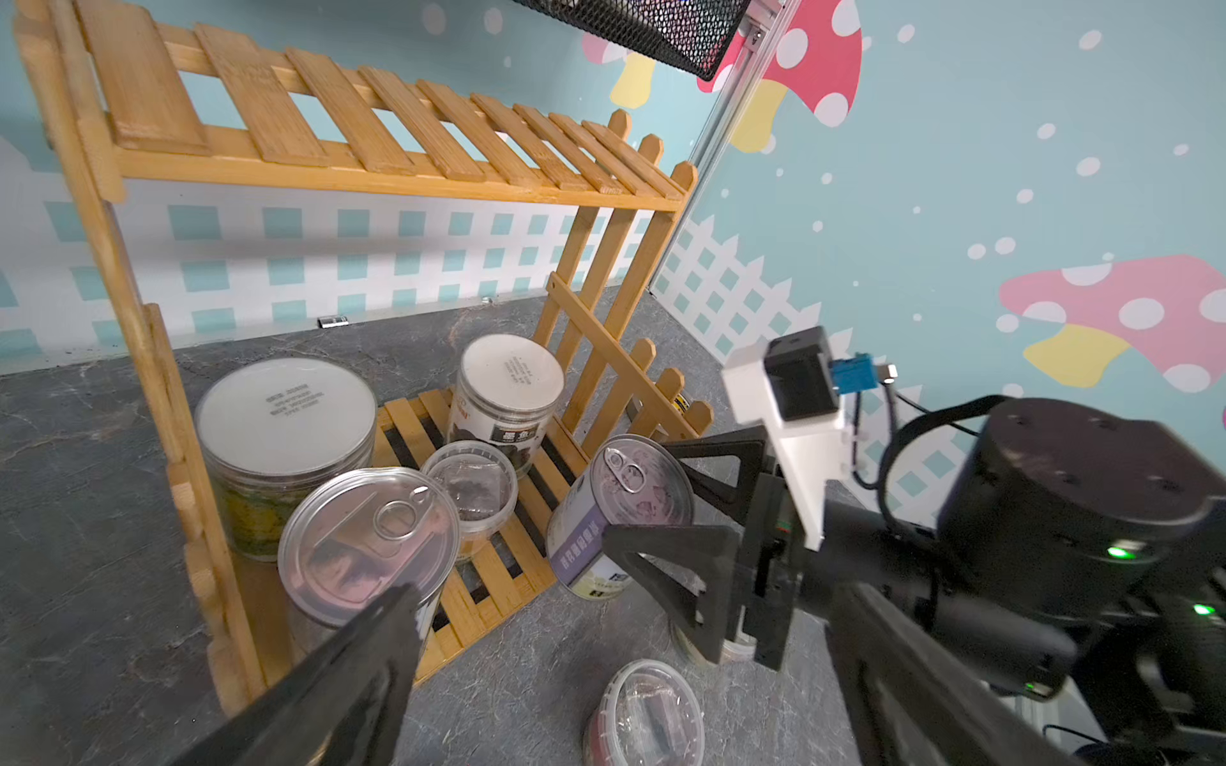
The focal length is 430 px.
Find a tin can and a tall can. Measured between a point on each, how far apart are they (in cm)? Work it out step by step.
Tin can: pixel (632, 488), depth ~ 27.1 cm
Tall can: pixel (372, 533), depth ~ 20.6 cm
Offset across the image ~ 12.7 cm
Depth offset = 27.1 - 20.6 = 6.5 cm
Straight-line distance = sqrt(offset across the image**2 + depth offset**2) = sqrt(12.7**2 + 6.5**2) = 14.3 cm
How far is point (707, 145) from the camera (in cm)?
73.9
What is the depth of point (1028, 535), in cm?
15.2
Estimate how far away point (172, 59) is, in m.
0.15
